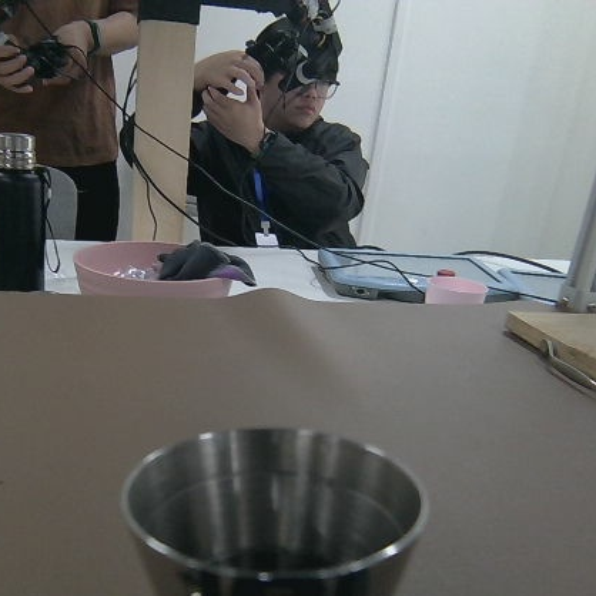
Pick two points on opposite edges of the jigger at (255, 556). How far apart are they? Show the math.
Real size ≈ 4.0 cm
Edge pixels: (141, 556), (408, 556)
Size in the image = 408 − 141 = 267 px
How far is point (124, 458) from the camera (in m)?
0.36
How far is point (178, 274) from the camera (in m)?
0.74
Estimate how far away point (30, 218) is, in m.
0.80
